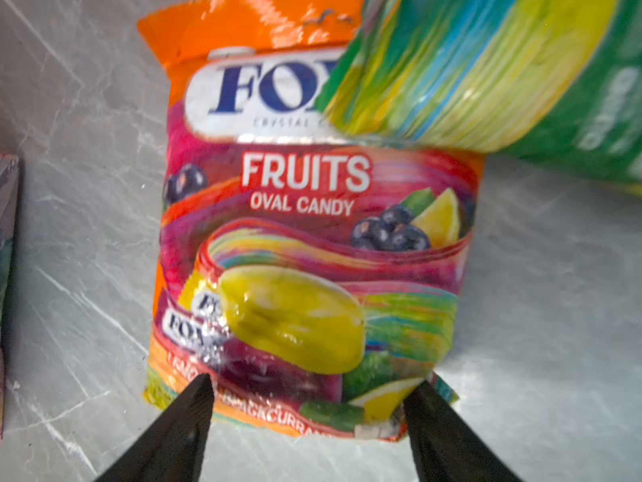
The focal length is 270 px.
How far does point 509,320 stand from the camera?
11.3 cm

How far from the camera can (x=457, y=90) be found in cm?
7.2

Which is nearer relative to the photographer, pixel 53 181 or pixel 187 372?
pixel 187 372

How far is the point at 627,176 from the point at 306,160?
0.08 metres

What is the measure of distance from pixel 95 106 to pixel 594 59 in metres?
0.21

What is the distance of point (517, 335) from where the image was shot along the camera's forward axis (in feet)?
0.37

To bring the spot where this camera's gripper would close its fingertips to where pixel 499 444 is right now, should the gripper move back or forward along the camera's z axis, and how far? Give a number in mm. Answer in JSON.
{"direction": "forward", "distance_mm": 24}

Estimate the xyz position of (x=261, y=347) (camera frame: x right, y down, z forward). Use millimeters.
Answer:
(-20, 32, 87)

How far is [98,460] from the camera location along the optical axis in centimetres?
17.8

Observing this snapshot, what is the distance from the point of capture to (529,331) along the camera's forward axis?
11.2 centimetres

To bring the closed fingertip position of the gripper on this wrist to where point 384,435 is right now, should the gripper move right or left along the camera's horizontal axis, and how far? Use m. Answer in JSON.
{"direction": "right", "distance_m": 0.024}

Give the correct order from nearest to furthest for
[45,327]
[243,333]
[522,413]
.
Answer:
[243,333], [522,413], [45,327]

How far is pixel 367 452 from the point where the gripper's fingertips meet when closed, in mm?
65

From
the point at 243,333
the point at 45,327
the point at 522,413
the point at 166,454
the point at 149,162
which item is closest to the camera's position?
the point at 166,454

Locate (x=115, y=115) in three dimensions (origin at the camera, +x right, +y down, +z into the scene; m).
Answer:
(-0.115, -0.065, 0.143)

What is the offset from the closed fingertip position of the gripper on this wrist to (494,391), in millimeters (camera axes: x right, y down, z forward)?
(76, 9, 22)

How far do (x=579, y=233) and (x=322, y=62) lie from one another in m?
0.11

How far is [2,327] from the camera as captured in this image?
18.5 cm

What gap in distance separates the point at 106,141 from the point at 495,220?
7.84 inches

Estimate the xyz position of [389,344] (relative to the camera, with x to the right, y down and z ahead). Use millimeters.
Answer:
(20, 29, 82)

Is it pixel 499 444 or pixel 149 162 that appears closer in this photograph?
pixel 499 444

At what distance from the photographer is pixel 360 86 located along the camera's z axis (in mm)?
78

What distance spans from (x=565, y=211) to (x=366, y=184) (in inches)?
3.17

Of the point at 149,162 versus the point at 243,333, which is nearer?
the point at 243,333

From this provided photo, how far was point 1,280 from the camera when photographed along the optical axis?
0.547 ft

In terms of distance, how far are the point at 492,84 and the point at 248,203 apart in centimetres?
7.4

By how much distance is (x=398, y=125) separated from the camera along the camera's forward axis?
7.8cm
